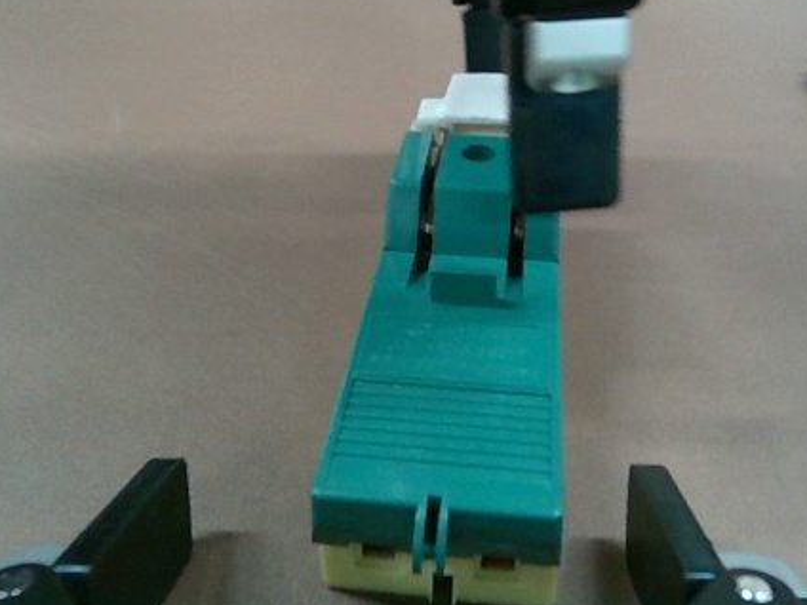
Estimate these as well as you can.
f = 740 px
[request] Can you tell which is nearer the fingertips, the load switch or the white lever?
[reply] the load switch
